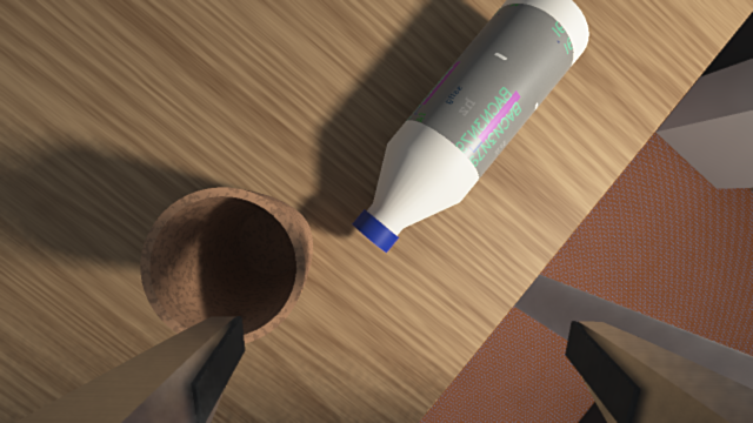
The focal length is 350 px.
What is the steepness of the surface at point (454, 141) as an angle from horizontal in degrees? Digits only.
2

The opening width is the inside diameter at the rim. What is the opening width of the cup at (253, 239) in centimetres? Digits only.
6.3

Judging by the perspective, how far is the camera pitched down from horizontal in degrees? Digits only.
85

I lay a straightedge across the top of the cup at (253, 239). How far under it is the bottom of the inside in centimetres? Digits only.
9.9

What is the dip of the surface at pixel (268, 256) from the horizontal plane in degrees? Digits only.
0

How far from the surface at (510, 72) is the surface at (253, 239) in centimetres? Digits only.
20.1

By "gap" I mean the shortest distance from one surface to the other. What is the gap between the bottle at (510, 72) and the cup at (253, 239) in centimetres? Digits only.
2.7

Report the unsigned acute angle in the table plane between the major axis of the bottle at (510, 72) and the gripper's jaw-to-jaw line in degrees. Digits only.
51

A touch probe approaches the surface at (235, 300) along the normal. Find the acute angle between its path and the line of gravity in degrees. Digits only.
86

